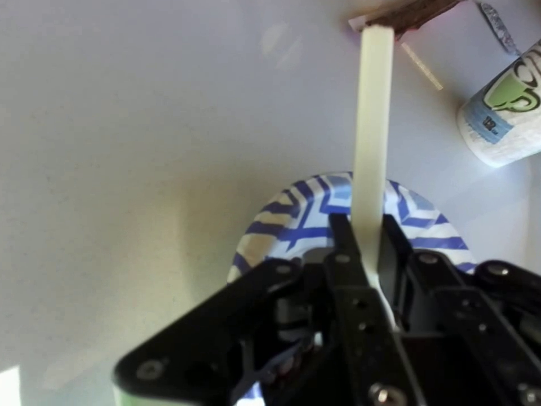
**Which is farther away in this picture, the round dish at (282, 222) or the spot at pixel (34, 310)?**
The round dish at (282, 222), by depth.

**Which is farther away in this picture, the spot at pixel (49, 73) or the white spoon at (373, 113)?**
The spot at pixel (49, 73), by depth.

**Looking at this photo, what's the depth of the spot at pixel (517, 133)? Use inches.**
11.4 in, roughly.

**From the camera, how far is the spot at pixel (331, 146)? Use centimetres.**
About 24.4 cm from the camera.

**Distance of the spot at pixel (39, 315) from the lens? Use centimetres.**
Approximately 14.1 cm.

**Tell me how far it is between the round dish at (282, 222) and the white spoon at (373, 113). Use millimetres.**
~57 mm

